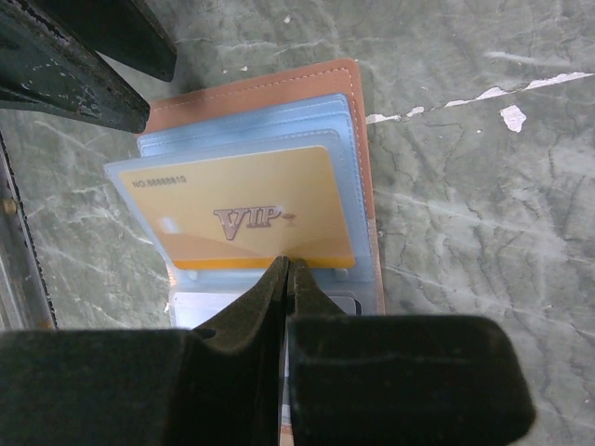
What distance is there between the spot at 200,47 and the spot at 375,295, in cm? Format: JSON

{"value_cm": 12.6}

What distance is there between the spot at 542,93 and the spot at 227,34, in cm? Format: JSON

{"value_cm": 11.8}

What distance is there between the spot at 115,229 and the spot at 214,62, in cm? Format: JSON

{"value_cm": 10.2}

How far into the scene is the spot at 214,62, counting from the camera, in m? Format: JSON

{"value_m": 0.153}

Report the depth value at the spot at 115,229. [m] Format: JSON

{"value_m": 0.191}

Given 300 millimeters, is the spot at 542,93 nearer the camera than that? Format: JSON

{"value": true}

